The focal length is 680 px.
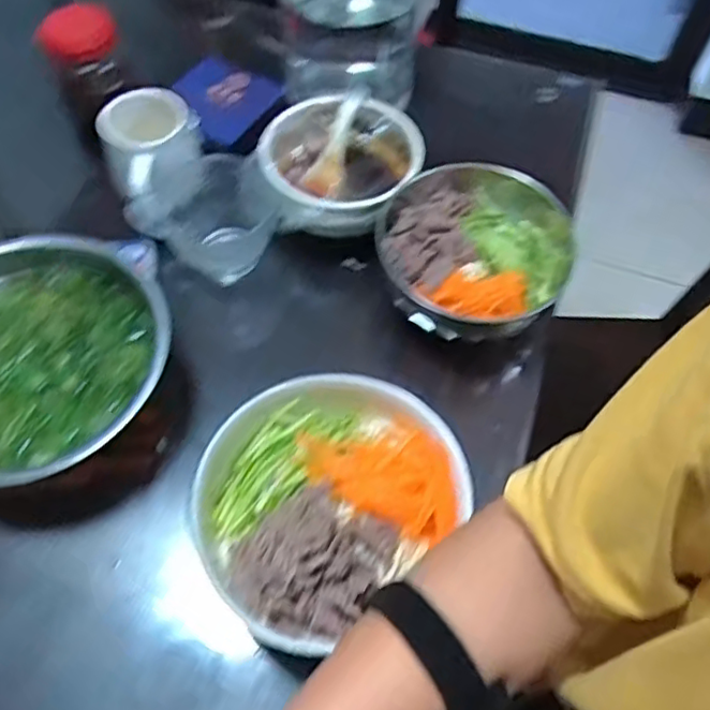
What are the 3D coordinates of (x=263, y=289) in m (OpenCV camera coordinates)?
(-0.102, -0.073, 0.753)

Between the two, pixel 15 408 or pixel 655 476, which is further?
pixel 15 408

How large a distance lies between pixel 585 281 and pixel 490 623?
145.2 cm

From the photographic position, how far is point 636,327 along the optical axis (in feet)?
3.542

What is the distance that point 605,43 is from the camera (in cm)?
216.4

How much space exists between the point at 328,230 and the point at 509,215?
0.576ft

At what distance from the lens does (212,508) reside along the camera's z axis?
19.79 inches

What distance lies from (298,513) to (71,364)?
0.815 ft

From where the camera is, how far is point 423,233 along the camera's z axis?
0.621 metres

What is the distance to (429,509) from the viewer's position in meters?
0.477

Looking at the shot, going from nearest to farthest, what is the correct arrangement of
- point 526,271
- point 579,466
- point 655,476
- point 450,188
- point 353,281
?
point 655,476
point 579,466
point 526,271
point 450,188
point 353,281

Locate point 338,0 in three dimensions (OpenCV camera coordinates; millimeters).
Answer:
(-18, -383, 731)

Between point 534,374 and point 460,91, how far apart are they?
58.8cm

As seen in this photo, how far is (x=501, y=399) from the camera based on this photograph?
24.48 inches

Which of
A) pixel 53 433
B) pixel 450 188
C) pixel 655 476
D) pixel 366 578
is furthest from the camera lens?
pixel 450 188

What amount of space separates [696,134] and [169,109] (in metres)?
1.846

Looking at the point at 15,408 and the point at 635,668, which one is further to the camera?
the point at 15,408

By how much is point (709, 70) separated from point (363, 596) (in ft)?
5.800

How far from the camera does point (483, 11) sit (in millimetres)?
2335

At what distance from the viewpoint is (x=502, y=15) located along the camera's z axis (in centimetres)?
234.9

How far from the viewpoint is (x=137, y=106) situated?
2.200 feet

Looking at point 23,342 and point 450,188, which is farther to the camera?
point 450,188

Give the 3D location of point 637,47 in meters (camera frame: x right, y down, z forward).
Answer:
(0.928, -1.009, 2.221)
